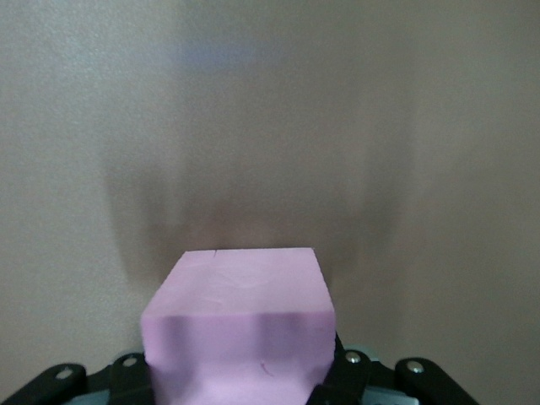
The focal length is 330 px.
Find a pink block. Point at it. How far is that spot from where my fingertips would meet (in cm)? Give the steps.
Where the fingertips would meet: at (250, 322), depth ≈ 16.4 cm
Pink block: at (239, 322), depth ≈ 10.4 cm
Ahead = object depth - fingertip depth = 10.4 - 16.4 = -6.0 cm
Right of the fingertips ≈ 0.0 cm
Down from the fingertips ≈ -2.2 cm
Distance = sqrt(ahead^2 + right^2 + down^2) = sqrt((-6.0)^2 + 0.0^2 + (-2.2)^2) = 6.4 cm
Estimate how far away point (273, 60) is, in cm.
15.0
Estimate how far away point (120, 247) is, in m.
0.154
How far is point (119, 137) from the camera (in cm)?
14.4
